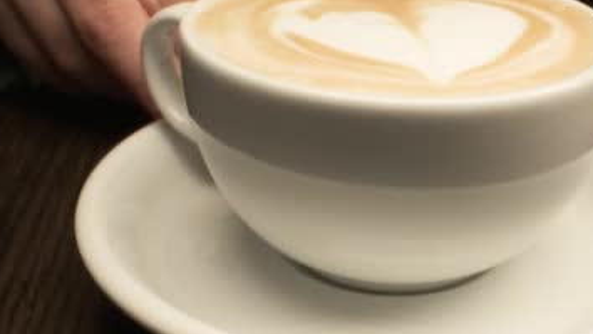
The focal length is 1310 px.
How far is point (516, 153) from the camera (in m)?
0.30
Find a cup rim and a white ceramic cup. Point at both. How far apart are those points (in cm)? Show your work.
Cup rim: at (401, 101), depth: about 29.2 cm
White ceramic cup: at (384, 155), depth: about 29.7 cm
Offset across the image: about 1.3 cm
Depth offset = 29.7 - 29.2 = 0.5 cm
Distance = sqrt(offset across the image^2 + depth offset^2) = sqrt(1.3^2 + 0.5^2) = 1.4 cm
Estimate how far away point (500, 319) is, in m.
0.33
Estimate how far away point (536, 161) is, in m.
0.31
